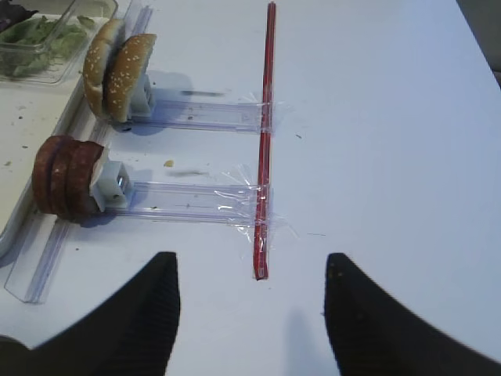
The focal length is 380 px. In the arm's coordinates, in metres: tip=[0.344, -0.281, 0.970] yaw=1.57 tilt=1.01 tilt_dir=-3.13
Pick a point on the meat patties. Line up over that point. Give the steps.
Meat patties: at (67, 176)
Going straight down, the gripper lands at: (253, 363)
Error right in the picture: about -0.137 m
Error up in the picture: about 0.116 m
Picture right, in the arm's axes = (cos(yaw), sin(yaw)) = (cos(1.57), sin(1.57)) = (0.001, 1.000)
Picture up, in the arm's axes = (-sin(yaw), cos(yaw)) = (-1.000, 0.001)
Move = error right * picture right + error up * picture up = -0.137 * (0.001, 1.000) + 0.116 * (-1.000, 0.001) = (-0.116, -0.137) m
New position = tip + move = (0.344, -0.281) + (-0.116, -0.137) = (0.228, -0.418) m
Length of the move = sqrt((-0.116)^2 + (-0.137)^2) = 0.180 m
Lined up to begin with (within 0.02 m)? 0.180 >= 0.02, so no
